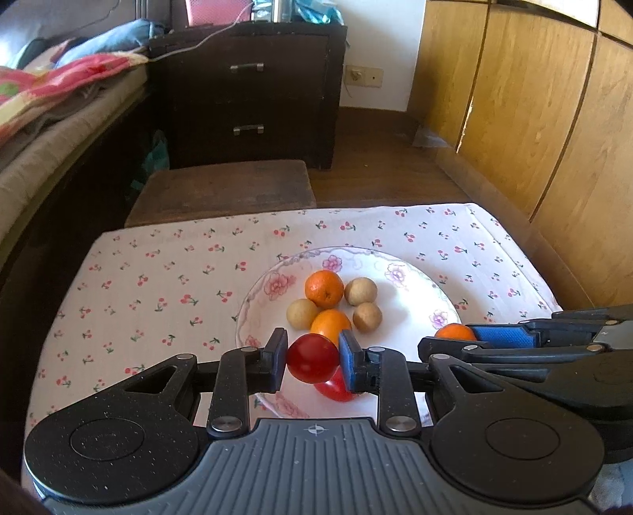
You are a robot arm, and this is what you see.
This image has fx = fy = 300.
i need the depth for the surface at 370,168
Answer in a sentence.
Measured from the camera, the surface at 370,168 is 102.3 cm away.
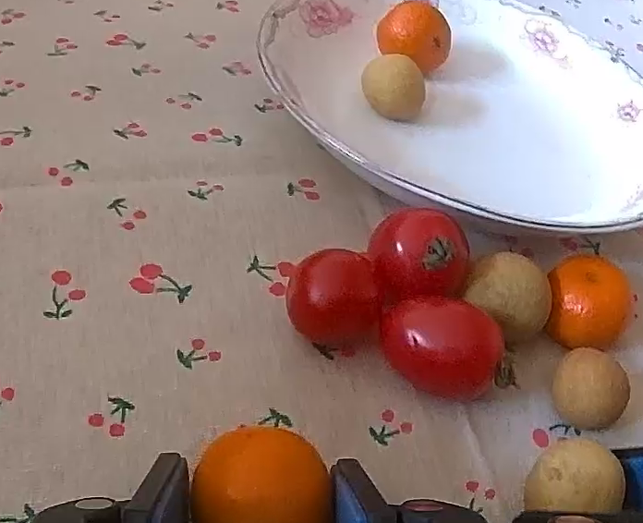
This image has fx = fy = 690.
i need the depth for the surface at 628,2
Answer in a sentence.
Measured from the camera, the surface at 628,2 is 45.2 cm away.
